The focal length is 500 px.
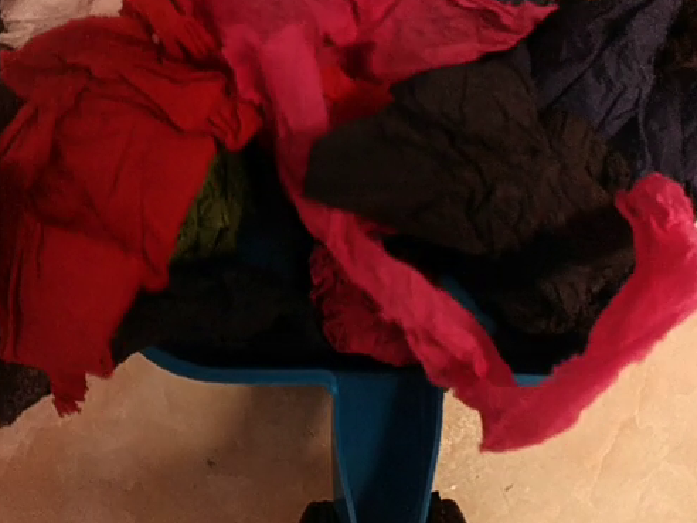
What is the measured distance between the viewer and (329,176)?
0.221ft

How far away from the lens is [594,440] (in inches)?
4.75

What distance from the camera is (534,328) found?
8.6cm

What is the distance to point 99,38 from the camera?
0.209 feet

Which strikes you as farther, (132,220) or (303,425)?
(303,425)

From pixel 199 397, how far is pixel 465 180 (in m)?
0.082

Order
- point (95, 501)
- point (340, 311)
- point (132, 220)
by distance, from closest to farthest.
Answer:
point (132, 220) < point (340, 311) < point (95, 501)

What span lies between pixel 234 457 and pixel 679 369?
128 mm

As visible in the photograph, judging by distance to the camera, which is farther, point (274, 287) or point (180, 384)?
point (180, 384)

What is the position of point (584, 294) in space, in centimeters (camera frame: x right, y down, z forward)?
(4.1, 0.6, 8.1)

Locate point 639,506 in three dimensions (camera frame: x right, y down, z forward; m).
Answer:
(0.087, 0.074, 0.121)

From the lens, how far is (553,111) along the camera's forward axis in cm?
7.1

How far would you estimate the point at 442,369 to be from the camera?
7.5 centimetres

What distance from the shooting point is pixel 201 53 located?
0.068m

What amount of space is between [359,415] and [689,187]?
74mm

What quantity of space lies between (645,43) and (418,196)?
0.058m

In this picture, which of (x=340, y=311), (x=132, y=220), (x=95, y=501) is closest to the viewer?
(x=132, y=220)

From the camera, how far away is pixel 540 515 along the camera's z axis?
0.388 feet

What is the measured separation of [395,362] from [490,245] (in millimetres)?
28

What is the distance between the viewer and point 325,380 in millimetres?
86

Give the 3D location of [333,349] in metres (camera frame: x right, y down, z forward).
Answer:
(-0.003, 0.016, 0.091)

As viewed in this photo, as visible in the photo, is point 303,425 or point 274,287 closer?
point 274,287

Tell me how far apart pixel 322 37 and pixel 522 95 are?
0.105 ft
